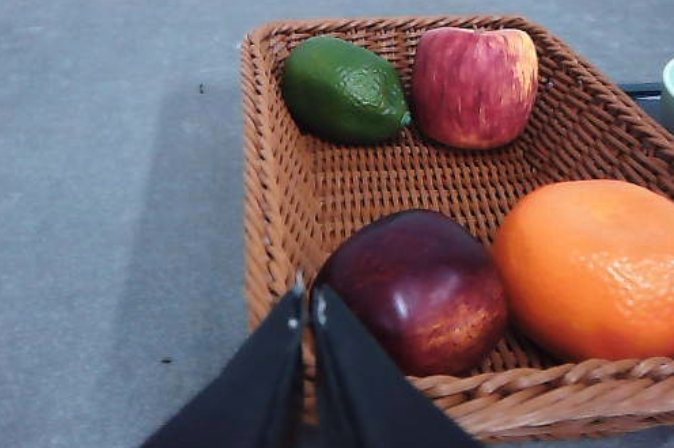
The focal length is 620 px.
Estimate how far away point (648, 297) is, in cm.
20.1
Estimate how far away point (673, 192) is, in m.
0.267
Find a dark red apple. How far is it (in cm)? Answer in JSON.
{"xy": [423, 284], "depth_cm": 19.8}
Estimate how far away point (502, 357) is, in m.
0.241
